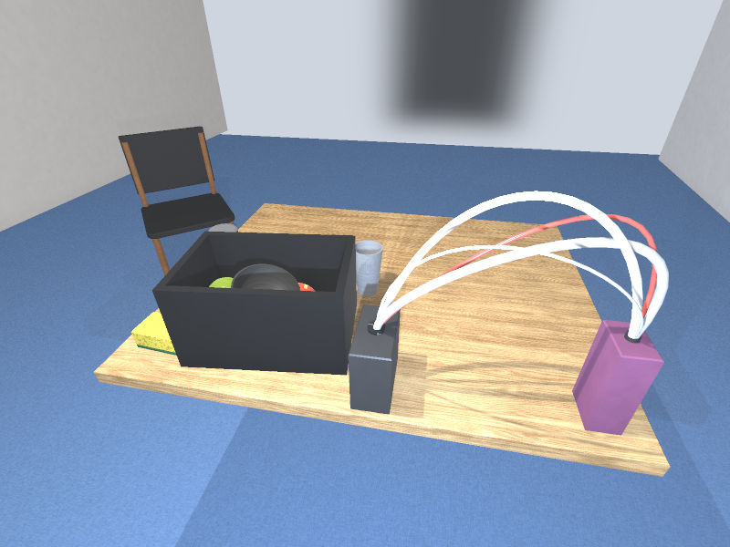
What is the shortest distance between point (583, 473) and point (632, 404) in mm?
1081

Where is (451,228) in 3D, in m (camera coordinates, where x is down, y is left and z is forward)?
(-0.060, -0.115, 0.524)

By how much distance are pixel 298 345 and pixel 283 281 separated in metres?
0.147

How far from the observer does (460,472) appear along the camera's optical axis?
1.403 m

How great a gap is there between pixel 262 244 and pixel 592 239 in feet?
1.842

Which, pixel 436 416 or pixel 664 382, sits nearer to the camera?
pixel 436 416

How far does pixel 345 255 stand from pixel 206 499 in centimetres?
113.6

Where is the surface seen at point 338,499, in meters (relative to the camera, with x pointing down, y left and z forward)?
(0.765, 0.091, 1.329)

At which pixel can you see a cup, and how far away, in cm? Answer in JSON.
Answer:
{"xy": [368, 266], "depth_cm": 82.7}

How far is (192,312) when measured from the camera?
0.631 metres

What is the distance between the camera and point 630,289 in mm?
2323

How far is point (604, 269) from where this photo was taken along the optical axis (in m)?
2.506

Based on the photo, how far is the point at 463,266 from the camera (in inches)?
20.81

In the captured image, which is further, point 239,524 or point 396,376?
point 239,524

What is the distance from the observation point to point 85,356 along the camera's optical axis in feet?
6.214

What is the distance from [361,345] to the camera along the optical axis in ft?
1.889

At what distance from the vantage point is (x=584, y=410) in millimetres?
600

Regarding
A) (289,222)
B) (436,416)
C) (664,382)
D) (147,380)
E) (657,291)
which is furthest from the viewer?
(664,382)
